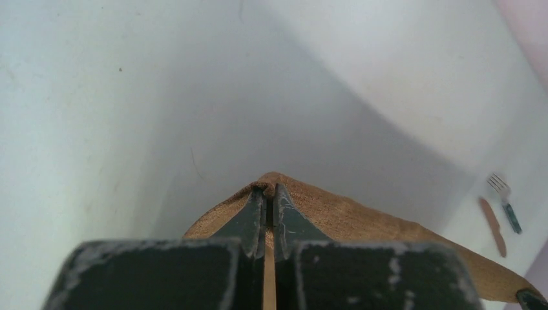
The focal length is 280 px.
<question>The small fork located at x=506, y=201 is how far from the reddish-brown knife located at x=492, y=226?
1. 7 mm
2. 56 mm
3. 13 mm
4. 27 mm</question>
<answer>2</answer>
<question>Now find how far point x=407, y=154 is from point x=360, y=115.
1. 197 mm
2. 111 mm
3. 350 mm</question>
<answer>2</answer>
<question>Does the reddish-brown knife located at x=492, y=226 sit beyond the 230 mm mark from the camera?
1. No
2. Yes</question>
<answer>2</answer>
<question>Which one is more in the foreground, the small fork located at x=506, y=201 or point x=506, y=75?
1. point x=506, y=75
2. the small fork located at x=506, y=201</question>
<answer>1</answer>
